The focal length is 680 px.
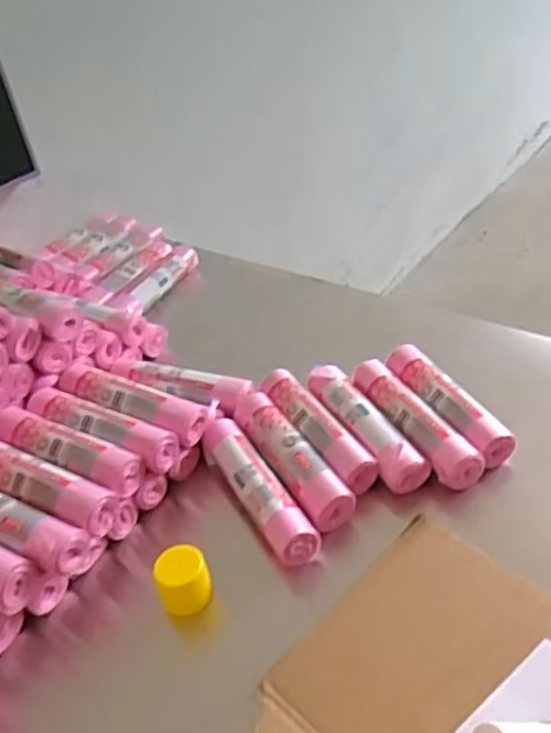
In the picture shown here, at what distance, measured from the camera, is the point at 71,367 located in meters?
0.531

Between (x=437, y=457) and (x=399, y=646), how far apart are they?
126 mm

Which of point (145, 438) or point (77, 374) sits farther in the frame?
point (77, 374)

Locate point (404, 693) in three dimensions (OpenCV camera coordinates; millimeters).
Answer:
(66, 166, 349)

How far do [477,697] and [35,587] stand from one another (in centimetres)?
24.9

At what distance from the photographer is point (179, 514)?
0.496 m

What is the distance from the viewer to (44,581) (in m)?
0.403

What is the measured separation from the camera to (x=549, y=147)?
2.271 m

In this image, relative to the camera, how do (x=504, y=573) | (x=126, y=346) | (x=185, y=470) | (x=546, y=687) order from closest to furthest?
(x=546, y=687) → (x=504, y=573) → (x=185, y=470) → (x=126, y=346)

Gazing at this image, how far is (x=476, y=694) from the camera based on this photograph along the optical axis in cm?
34.3

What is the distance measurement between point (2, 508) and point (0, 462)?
0.126 feet

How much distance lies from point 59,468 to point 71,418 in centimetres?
4.8

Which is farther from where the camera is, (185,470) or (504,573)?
(185,470)

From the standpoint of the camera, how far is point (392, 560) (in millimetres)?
414

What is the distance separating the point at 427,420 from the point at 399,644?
15.1 cm

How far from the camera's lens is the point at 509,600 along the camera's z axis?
14.98 inches

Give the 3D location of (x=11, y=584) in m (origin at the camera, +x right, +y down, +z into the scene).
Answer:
(-0.146, 0.121, 0.384)

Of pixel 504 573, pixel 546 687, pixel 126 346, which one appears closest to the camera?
pixel 546 687

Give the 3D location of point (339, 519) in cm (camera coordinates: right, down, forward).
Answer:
(4.1, 9.8, 43.6)

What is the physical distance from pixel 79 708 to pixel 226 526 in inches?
5.91

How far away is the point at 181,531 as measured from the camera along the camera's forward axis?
494 mm

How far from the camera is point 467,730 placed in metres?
0.327

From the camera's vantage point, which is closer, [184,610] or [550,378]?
[184,610]
